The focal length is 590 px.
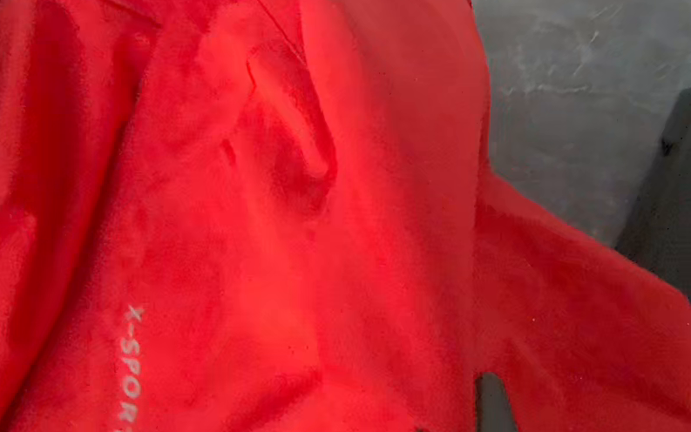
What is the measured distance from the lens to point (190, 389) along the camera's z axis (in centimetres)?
23.0

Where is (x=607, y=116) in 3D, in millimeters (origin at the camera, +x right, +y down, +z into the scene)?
(138, -48, 286)

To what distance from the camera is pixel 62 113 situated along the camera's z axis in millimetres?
283

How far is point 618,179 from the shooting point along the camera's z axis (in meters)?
0.276

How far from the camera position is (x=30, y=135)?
274 mm

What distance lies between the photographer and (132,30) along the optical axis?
0.300m

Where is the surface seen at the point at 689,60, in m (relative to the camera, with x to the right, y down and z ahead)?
(0.187, -0.077, 0.282)

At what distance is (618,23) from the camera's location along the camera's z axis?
30.0cm

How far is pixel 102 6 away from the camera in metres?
0.298

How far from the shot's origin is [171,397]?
230 mm

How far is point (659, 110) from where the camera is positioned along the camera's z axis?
0.915ft
